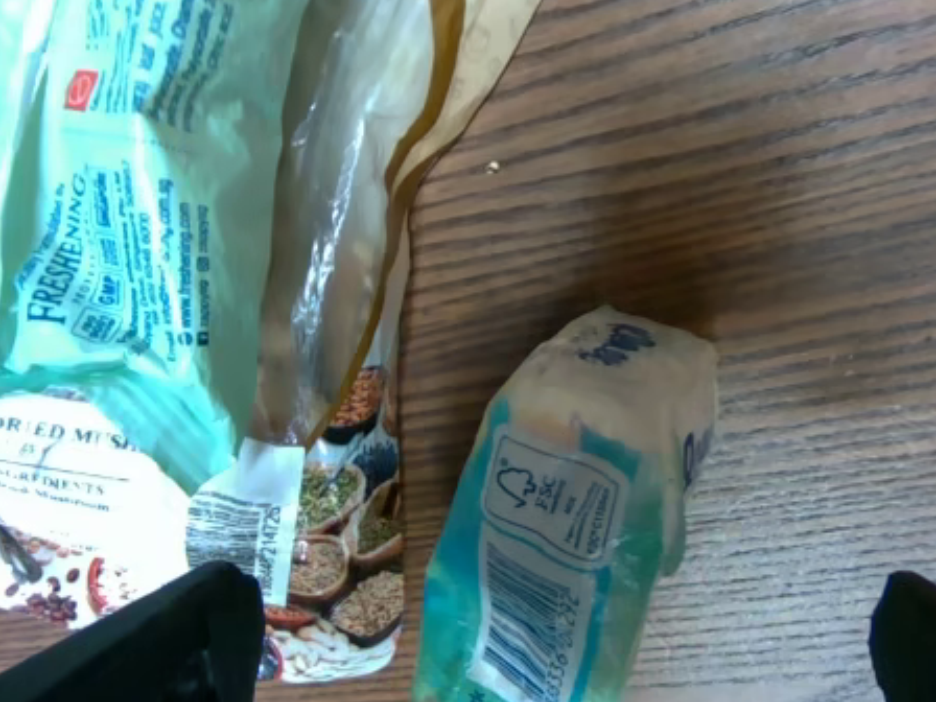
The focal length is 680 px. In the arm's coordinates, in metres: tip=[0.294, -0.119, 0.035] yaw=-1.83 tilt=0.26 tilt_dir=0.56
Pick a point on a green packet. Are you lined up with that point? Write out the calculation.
Green packet: at (86, 99)
Spot straight below the gripper: (552, 603)
Error right in the picture ~ -0.054 m
Error up in the picture ~ 0.066 m
Picture right, in the arm's axes = (cos(yaw), sin(yaw)) = (cos(-1.83), sin(-1.83)) = (-0.256, -0.967)
Picture up, in the arm's axes = (-sin(yaw), cos(yaw)) = (0.967, -0.256)
Move = error right * picture right + error up * picture up = -0.054 * (-0.256, -0.967) + 0.066 * (0.967, -0.256) = (0.078, 0.035) m
Target = tip + move = (0.294, -0.119) + (0.078, 0.035) = (0.372, -0.084) m
Length of the move = sqrt(0.078**2 + 0.035**2) = 0.085 m
Lined up (within 0.02 m)? 0.085 >= 0.02, so no
